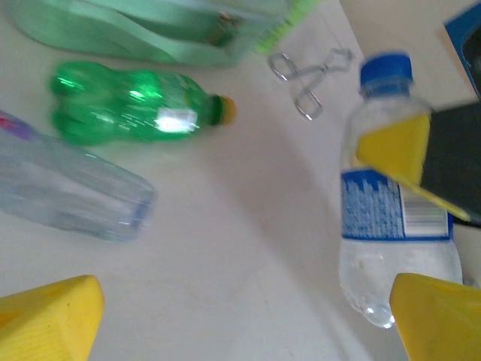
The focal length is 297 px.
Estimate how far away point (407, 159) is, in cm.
14.0
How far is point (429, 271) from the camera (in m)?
0.150
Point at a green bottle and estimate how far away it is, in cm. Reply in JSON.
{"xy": [128, 105], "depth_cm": 21.3}
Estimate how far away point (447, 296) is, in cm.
7.3
